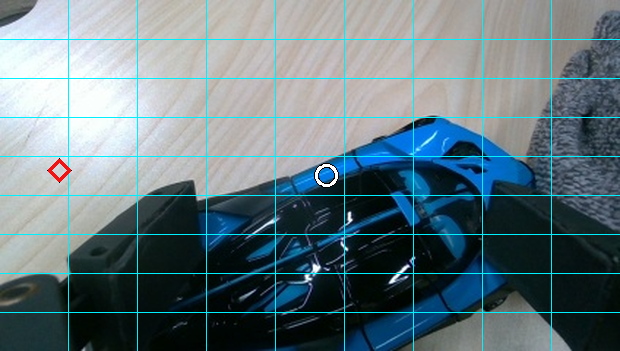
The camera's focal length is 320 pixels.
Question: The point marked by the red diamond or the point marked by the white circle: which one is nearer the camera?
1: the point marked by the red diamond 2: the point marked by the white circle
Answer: 2

